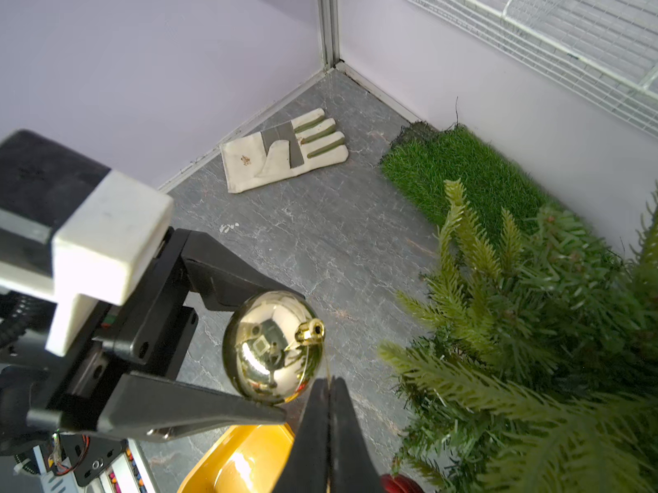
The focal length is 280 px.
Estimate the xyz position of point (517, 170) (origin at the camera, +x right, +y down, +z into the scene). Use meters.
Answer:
(0.326, -0.123, 0.478)

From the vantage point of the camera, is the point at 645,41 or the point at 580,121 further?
the point at 580,121

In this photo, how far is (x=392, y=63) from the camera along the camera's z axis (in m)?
0.561

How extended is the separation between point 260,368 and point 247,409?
0.021m

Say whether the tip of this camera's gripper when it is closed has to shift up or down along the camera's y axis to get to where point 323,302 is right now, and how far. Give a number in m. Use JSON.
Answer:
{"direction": "down", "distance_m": 0.038}

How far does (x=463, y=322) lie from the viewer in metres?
0.213

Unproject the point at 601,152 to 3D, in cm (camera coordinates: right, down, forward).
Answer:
(36.7, -11.9, 37.3)

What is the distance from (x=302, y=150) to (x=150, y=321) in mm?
487

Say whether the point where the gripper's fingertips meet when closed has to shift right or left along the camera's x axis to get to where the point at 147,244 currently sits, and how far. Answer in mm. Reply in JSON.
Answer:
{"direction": "left", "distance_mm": 55}

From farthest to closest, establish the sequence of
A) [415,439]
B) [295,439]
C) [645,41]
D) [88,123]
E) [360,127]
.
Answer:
[360,127], [88,123], [645,41], [415,439], [295,439]

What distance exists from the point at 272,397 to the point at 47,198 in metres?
0.124

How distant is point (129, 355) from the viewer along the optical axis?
0.131m

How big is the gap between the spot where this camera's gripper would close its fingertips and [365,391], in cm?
35.6

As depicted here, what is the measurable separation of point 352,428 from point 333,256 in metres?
0.422

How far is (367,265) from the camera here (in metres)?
0.482

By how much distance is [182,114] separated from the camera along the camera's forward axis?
52.9 cm

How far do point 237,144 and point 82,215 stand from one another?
57.5cm

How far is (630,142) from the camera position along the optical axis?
13.53 inches

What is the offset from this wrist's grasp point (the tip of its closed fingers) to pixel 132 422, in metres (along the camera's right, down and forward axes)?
(-0.086, 0.024, 0.026)

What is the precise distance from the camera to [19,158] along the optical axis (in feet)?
0.251

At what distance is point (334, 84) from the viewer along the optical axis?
25.40 inches

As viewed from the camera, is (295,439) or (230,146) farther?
(230,146)

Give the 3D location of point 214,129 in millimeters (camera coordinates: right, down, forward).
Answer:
(-249, -238, 590)

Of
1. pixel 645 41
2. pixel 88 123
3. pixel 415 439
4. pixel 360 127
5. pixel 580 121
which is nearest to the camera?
pixel 415 439

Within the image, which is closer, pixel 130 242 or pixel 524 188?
pixel 130 242

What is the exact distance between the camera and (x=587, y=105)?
354mm

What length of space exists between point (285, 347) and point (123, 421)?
7.5 centimetres
